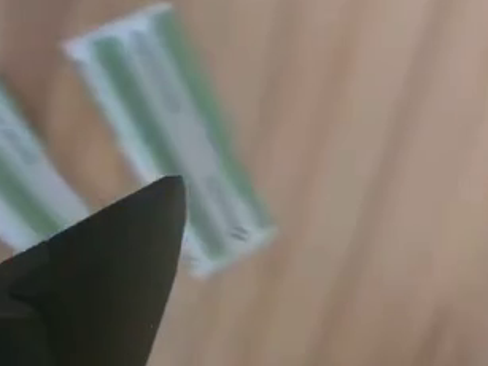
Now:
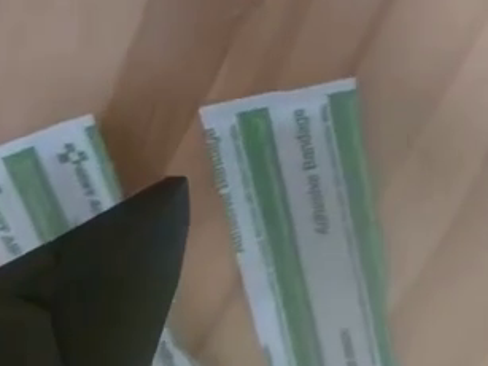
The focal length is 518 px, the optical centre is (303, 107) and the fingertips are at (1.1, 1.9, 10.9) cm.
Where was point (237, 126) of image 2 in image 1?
[95, 52]
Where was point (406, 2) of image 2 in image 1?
out of view
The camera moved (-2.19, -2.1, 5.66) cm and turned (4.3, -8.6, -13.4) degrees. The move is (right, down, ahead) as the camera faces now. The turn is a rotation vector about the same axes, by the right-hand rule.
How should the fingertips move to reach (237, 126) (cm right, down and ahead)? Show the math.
In image 1: (95, 52)
Lens distortion: small
Without the rotation = (95, 52) rotated by (-4.3, 8.6, 13.4) degrees = (194, 57)
Shift in y = 57 - 126 = -69 px
Pixels from centre = 57 - 107 = -50 px
Depth = (focal length * move down - pixels from centre * move ahead) / shift = (518 * (-2.1) - (-50) * 5.66) / (-69) = (-1087.8 - (-283)) / (-69) = -804.8 / (-69) = 11.7 cm
Right of the camera = (x - centre x) * depth / focal length = (237 - 303) * 11.7 / 518 = -1.5 cm
Down from the camera = (y - centre y) * depth / focal length = (126 - 107) * 11.7 / 518 = 0.4 cm
Offset = (right, down, depth) - fingertips = (-1.5, 0.4, 11.7) - (1.1, 1.9, 10.9) = (-2.6, -1.5, 0.8) cm
Between the fingers? maybe
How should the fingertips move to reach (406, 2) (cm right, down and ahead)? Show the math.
In image 1: out of view, so can't triangulate
Estimated depth ~ 11.2 cm
Right of the camera = (x - centre x) * depth / focal length = (406 - 303) * 11.2 / 518 = 2.2 cm
Down from the camera = (y - centre y) * depth / focal length = (2 - 107) * 11.2 / 518 = -2.3 cm
Offset = (right, down, depth) - fingertips = (2.2, -2.3, 11.2) - (1.1, 1.9, 10.9) = (1.1, -4.2, 0.3) cm
Between the fingers? no
